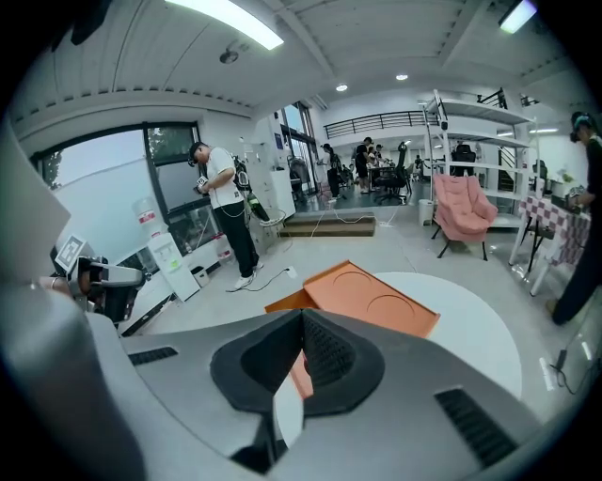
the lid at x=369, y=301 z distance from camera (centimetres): 24.2
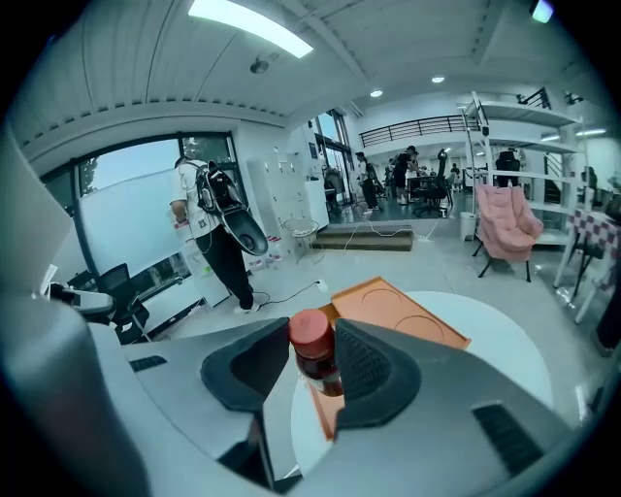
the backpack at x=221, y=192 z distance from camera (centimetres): 105.0
